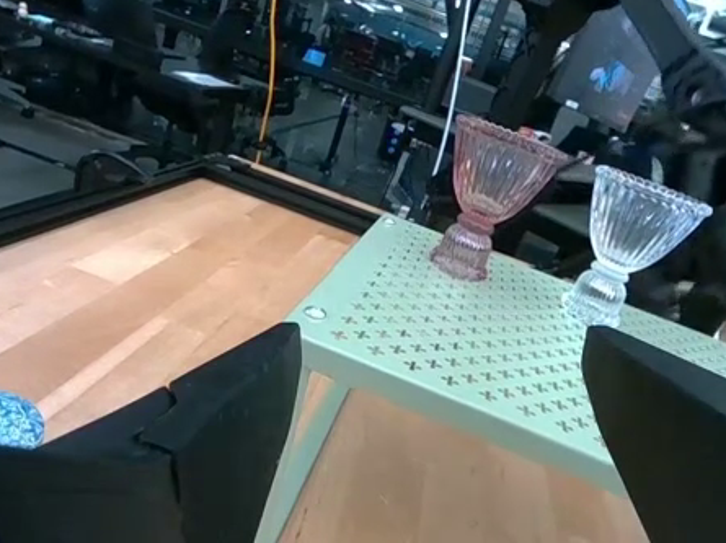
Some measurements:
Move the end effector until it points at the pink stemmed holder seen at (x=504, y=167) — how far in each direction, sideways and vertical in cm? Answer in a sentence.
The alignment correction needed for the pink stemmed holder seen at (x=504, y=167) in the gripper frame is 5.2 cm to the right and 0.1 cm up.

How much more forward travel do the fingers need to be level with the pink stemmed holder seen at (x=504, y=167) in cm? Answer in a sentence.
Counting only the direction the gripper points, the pink stemmed holder seen at (x=504, y=167) is ahead of the jaw tips by 19.5 cm.

